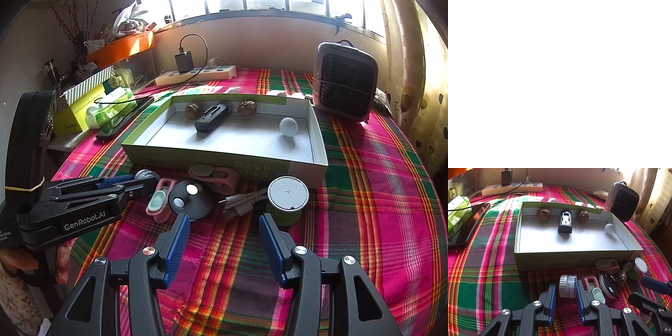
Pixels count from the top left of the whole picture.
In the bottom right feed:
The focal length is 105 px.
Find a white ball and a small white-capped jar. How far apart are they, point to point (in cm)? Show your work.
White ball: at (609, 228), depth: about 23.1 cm
Small white-capped jar: at (567, 286), depth: about 10.5 cm
Offset across the image: about 14.3 cm
Depth offset = 23.1 - 10.5 = 12.6 cm
Total distance = sqrt(offset across the image^2 + depth offset^2) = sqrt(14.3^2 + 12.6^2) = 19.1 cm
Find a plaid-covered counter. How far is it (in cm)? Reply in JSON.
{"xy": [481, 277], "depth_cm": 10.7}
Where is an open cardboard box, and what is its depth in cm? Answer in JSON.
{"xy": [565, 260], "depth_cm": 13.2}
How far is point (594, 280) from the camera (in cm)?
12.7
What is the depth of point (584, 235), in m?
0.21
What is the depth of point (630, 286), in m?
0.16
